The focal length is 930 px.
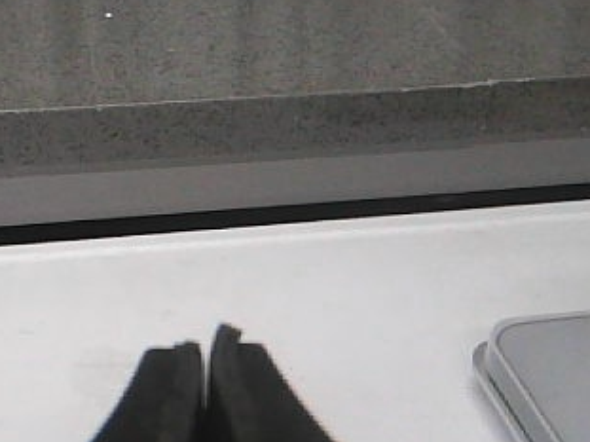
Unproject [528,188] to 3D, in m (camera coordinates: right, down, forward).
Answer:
(0.160, -0.023, 0.662)

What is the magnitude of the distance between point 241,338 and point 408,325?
97mm

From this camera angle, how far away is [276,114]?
0.571 metres

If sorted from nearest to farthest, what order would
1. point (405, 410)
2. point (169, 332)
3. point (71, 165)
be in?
point (405, 410) < point (169, 332) < point (71, 165)

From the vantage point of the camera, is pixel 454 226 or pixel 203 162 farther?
pixel 454 226

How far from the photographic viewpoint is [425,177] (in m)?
0.635

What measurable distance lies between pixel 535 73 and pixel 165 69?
0.236m

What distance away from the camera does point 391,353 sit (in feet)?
1.696

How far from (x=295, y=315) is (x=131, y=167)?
0.139 meters

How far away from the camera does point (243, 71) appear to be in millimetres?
594

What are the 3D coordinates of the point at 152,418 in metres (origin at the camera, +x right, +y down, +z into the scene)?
(-0.015, 0.021, 0.100)

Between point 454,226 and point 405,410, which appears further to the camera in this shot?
point 454,226

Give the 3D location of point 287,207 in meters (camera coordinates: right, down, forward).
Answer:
(-0.005, -0.009, 0.621)

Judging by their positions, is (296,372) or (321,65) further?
(321,65)

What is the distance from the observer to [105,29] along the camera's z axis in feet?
2.134

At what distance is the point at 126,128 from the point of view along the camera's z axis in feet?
1.814

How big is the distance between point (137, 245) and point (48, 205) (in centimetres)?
6.2

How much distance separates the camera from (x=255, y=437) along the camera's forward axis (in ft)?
0.311

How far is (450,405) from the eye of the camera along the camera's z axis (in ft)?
1.599

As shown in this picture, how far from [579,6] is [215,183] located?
1.068ft

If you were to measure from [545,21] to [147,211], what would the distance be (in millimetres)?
324

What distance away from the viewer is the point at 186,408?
0.104m

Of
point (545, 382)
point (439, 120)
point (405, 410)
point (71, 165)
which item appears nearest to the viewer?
point (545, 382)
